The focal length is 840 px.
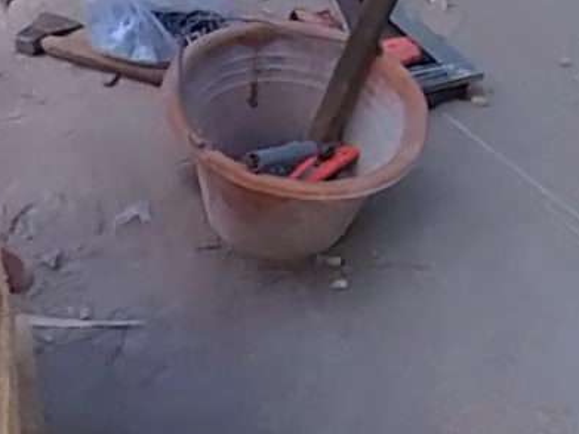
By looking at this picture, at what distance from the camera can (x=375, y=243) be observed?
0.905 m

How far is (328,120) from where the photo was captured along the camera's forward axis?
88.7 cm

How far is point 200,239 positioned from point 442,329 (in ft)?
0.862

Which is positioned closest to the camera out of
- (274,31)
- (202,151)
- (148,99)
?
(202,151)

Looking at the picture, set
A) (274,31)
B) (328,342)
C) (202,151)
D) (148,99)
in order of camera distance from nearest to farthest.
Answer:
1. (202,151)
2. (328,342)
3. (274,31)
4. (148,99)

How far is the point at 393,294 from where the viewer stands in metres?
0.876

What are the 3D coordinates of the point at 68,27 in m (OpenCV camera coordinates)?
(-0.296, -0.255, 1.116)

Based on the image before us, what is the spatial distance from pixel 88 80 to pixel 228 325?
39.4cm

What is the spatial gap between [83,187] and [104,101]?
158 mm

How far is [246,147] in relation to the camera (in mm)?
898

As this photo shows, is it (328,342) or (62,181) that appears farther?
(62,181)

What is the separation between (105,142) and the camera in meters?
0.976

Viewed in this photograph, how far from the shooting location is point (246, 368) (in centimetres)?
78.6

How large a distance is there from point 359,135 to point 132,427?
0.379 meters

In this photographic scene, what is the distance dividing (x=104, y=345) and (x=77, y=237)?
0.144 m

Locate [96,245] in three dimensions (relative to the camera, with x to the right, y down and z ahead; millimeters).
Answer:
(-200, 29, 868)

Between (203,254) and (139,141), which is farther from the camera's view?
(139,141)

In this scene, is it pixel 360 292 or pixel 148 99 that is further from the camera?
pixel 148 99

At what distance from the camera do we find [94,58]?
1.047m

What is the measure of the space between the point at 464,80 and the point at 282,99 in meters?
0.273

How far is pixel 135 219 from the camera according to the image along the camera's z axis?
894 millimetres

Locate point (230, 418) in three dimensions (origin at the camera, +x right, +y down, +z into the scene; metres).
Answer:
(-0.052, 0.176, 0.739)

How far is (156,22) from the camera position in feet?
3.315
